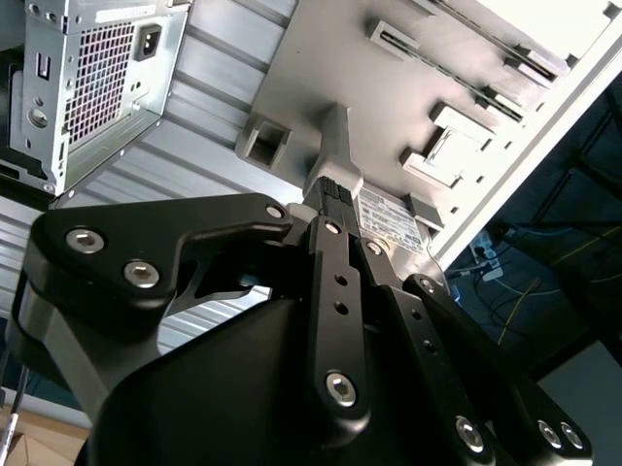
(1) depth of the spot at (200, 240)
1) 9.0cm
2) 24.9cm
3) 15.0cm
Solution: 1)
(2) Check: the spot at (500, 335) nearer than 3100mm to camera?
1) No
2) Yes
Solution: 2)
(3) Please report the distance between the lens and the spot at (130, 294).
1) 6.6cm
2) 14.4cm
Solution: 1)
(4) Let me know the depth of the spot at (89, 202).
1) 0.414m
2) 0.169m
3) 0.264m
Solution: 1)
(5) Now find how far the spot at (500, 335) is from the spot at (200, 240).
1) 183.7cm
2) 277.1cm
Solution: 1)
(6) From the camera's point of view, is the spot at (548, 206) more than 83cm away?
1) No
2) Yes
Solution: 2)
